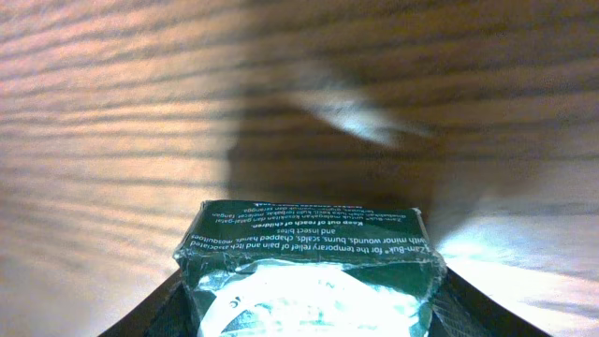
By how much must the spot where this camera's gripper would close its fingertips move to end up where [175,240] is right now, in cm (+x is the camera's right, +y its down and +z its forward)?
(-5.3, -0.3, 3.8)

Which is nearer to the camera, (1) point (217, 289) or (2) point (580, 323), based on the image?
(1) point (217, 289)

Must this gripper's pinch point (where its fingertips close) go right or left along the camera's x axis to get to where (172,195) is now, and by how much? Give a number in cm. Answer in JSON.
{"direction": "left", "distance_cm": 4.8}

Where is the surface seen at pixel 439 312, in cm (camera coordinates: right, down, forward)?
(2.9, 3.0, 6.2)

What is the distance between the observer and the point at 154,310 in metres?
0.063

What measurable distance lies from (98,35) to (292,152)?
68 mm

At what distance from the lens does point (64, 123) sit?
0.115 m

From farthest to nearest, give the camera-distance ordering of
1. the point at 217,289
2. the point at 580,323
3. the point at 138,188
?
1. the point at 138,188
2. the point at 580,323
3. the point at 217,289

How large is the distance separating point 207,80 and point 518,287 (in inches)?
4.41

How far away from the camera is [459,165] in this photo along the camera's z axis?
78 millimetres

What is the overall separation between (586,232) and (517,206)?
0.018m

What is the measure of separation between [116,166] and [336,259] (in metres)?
0.099

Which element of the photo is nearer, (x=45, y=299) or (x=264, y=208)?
(x=264, y=208)

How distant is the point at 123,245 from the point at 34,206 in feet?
0.176

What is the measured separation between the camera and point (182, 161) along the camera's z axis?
10.7 centimetres

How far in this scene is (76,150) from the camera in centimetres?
12.1

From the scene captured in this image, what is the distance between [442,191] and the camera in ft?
0.272

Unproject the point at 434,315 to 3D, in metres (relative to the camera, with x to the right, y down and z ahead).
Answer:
(0.029, 0.031, 0.064)

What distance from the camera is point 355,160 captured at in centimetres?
8.6

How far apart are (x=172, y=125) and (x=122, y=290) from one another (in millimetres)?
129

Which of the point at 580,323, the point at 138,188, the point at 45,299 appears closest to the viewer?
the point at 580,323

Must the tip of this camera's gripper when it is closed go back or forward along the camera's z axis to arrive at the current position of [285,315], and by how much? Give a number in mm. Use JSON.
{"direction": "back", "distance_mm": 27}

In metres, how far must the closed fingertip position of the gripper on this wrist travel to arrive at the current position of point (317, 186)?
0.030

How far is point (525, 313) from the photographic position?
3.78 inches

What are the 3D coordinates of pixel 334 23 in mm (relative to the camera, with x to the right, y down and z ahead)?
(9, -33, 70)

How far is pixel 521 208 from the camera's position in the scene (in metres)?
0.079

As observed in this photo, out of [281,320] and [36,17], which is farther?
[36,17]
